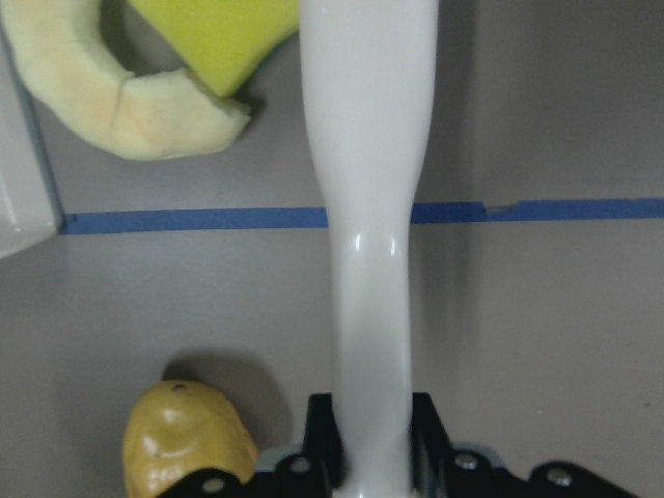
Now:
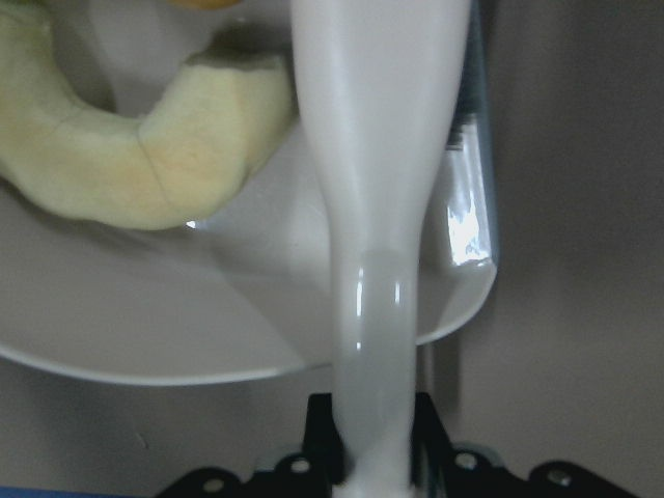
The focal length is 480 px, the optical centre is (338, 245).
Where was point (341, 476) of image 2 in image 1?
moved
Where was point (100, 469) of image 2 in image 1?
out of view
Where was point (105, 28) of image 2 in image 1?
out of view
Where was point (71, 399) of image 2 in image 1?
out of view
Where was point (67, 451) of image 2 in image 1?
out of view
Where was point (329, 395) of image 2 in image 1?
on the gripper
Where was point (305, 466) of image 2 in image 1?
on the gripper
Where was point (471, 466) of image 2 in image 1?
on the gripper
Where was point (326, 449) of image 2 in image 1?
on the gripper
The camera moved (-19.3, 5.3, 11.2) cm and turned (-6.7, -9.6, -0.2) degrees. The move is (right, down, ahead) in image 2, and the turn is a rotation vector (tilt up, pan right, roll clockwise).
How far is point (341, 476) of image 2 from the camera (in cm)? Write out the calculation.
Match in image 1: it moved, so can't triangulate
Depth by eye ≈ 13.3 cm
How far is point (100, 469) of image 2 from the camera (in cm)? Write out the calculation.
Match in image 1: out of view, so can't triangulate
Depth by eye ≈ 24.7 cm
